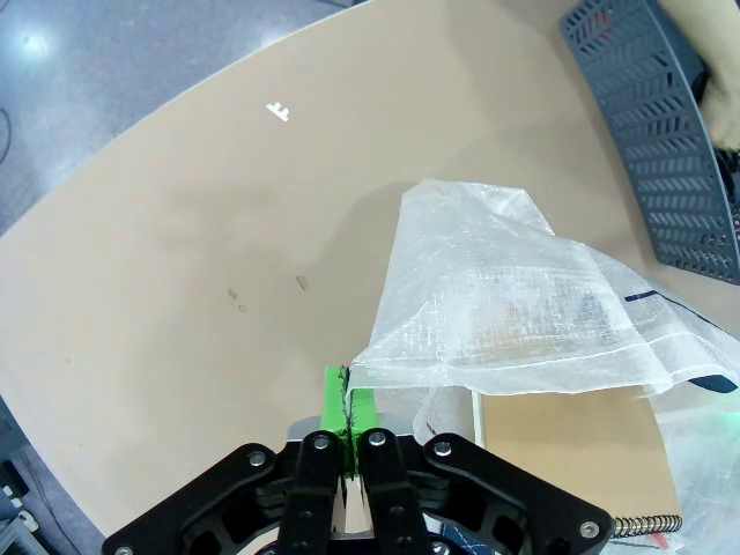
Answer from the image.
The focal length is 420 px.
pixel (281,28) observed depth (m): 1.063
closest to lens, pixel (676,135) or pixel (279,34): pixel (676,135)
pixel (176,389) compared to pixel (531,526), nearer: pixel (531,526)
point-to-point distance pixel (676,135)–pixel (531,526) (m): 0.309
